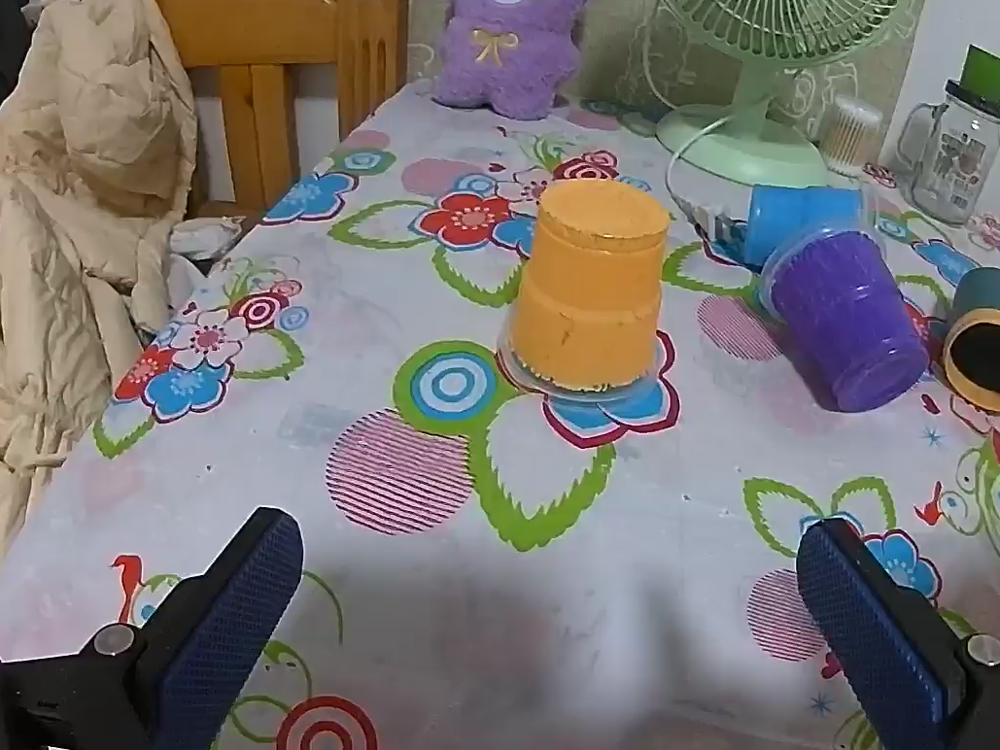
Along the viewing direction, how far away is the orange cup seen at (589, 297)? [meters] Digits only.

0.233

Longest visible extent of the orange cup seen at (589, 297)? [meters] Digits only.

0.090

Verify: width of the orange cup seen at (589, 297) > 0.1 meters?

no

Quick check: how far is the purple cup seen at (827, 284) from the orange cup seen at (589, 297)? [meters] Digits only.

0.127

